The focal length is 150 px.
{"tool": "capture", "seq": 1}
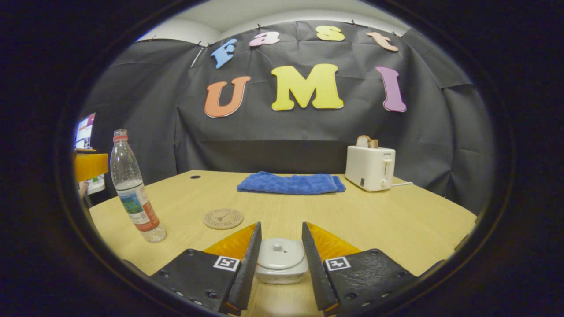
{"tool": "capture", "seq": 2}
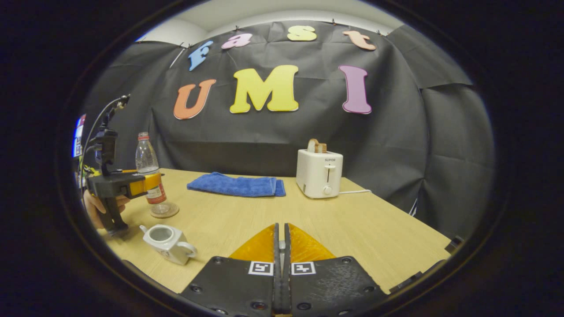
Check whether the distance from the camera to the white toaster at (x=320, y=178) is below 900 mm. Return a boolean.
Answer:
true
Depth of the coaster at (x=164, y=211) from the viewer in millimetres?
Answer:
approx. 275 mm
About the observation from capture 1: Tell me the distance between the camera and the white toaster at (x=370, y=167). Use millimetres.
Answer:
approx. 422 mm
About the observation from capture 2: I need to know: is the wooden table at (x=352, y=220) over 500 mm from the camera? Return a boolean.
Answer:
false
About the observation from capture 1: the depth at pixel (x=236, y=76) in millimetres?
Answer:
approx. 704 mm
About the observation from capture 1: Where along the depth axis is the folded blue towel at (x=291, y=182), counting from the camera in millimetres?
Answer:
approx. 521 mm
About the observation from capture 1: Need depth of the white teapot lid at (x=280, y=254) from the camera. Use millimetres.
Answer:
approx. 104 mm
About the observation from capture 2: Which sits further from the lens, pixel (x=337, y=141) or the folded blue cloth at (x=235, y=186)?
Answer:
pixel (x=337, y=141)
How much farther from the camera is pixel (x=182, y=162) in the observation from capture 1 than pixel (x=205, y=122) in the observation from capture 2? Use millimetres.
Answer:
194 mm
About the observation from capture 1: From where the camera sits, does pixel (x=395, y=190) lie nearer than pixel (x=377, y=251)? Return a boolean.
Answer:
false
